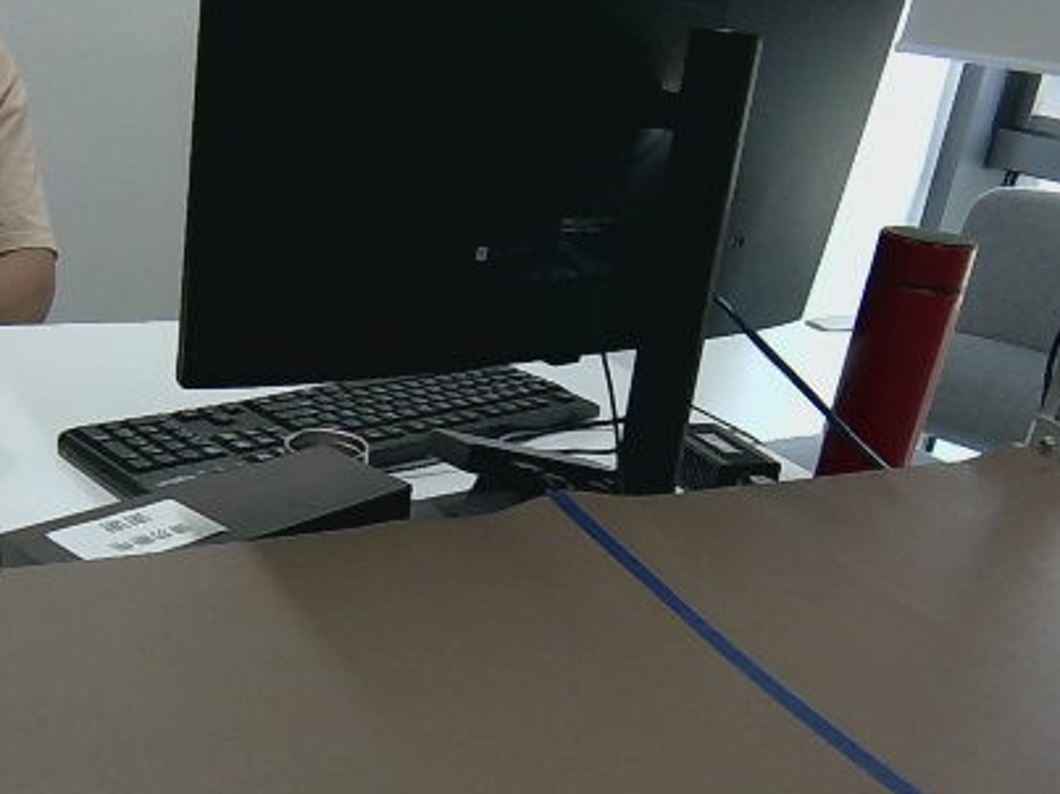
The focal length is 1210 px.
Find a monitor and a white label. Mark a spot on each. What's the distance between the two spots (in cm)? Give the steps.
Monitor: at (437, 138), depth ≈ 66.6 cm
White label: at (151, 529), depth ≈ 51.3 cm
Gap across the image ≈ 25.2 cm
Depth gap = 66.6 - 51.3 = 15.3 cm
Distance = sqrt(gap across the image^2 + depth gap^2) = sqrt(25.2^2 + 15.3^2) = 29.5 cm
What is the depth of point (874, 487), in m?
0.69
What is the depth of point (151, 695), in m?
0.39
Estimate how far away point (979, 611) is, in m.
0.54
